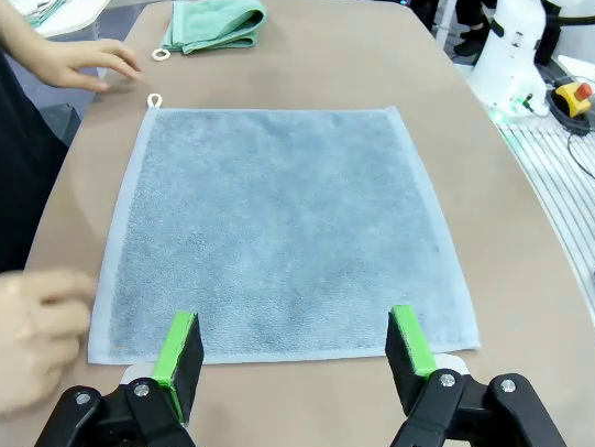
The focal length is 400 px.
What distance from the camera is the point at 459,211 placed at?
426mm

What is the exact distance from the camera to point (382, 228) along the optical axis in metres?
0.405

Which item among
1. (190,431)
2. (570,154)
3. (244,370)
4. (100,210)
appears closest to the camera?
(190,431)

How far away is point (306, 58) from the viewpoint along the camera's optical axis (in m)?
0.612

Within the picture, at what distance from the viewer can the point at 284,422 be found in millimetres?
283

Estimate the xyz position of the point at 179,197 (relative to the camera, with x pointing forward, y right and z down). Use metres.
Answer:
(0.415, -0.126, -0.027)

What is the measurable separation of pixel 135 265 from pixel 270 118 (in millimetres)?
258

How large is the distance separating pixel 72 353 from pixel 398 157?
0.409 meters

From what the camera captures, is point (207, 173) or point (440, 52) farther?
point (440, 52)

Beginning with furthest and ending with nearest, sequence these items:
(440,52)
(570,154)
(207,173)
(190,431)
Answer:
(570,154), (440,52), (207,173), (190,431)

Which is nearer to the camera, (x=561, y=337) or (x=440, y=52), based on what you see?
(x=561, y=337)

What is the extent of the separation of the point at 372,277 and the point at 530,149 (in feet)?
1.970

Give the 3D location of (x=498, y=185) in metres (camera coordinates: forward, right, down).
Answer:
(0.458, 0.253, -0.047)

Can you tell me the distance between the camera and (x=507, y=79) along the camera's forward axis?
2.424 ft

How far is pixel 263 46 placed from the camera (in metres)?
0.629

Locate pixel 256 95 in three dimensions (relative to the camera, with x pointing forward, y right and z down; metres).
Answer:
(0.538, -0.057, -0.179)

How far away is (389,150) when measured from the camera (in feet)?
1.580

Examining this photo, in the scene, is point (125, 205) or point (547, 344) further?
point (125, 205)

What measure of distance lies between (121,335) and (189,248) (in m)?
0.107

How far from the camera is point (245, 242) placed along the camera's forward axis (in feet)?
1.259

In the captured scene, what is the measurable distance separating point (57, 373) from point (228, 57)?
52.4 centimetres

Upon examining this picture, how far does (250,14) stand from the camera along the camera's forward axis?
23.99 inches

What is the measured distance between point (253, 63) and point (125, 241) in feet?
1.189
